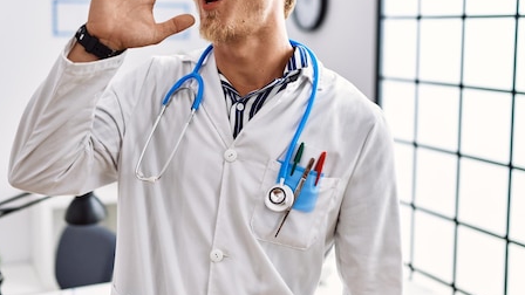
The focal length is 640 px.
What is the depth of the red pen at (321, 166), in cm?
126.3
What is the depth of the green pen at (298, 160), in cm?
127.2
